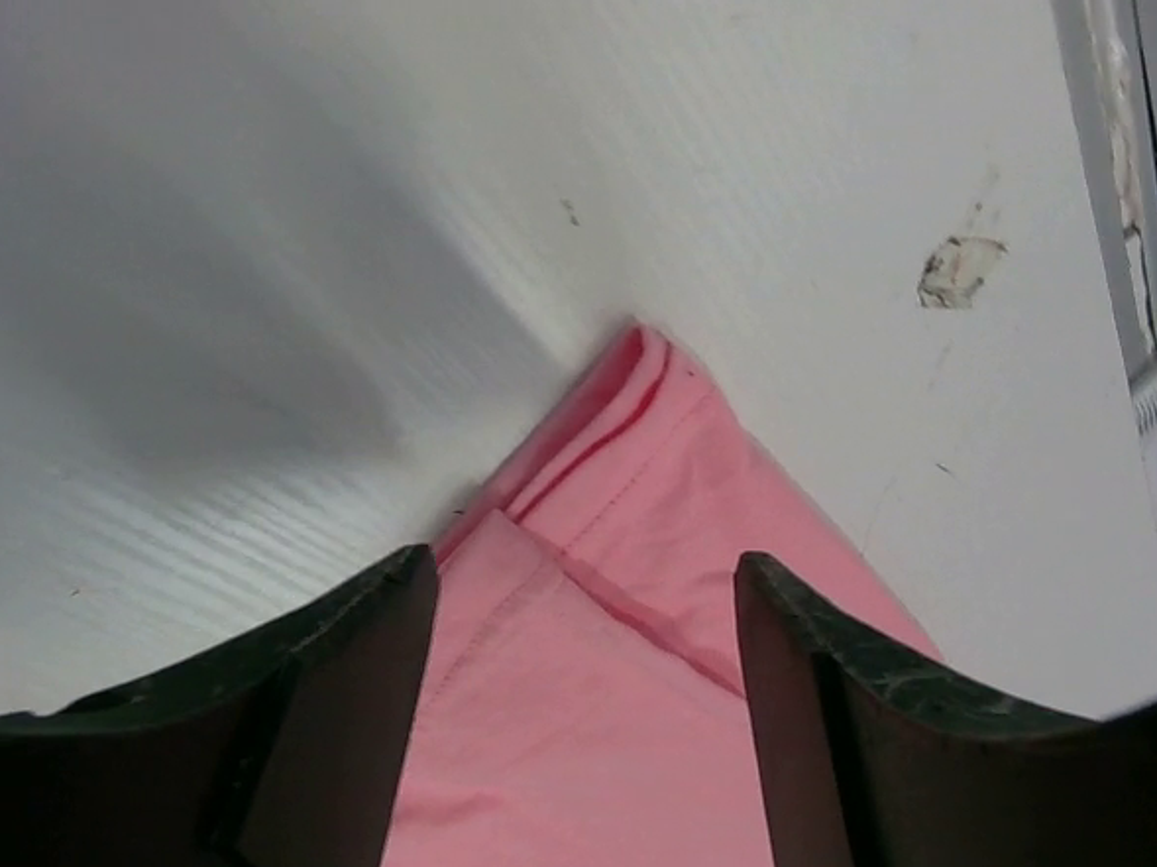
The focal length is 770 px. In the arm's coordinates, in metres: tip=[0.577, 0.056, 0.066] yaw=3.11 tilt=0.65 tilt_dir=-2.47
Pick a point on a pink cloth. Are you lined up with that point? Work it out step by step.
Pink cloth: at (578, 795)
Spot straight below the gripper: (501, 481)
Gap right in the picture ~ 0.020 m
Gap up in the picture ~ -0.122 m
Picture right, in the arm's axes = (cos(yaw), sin(yaw)) = (cos(3.11), sin(3.11)) = (-1.000, 0.032)
Picture up, in the arm's axes = (-sin(yaw), cos(yaw)) = (-0.032, -1.000)
Move = gap right * picture right + gap up * picture up = 0.020 * (-1.000, 0.032) + (-0.122) * (-0.032, -1.000) = (-0.016, 0.123) m
Goal = tip + move = (0.577, 0.056) + (-0.016, 0.123) = (0.561, 0.179) m
Distance to move = sqrt((-0.016)**2 + 0.123**2) = 0.124 m
Lined up (within 0.02 m)? 0.124 >= 0.02, so no
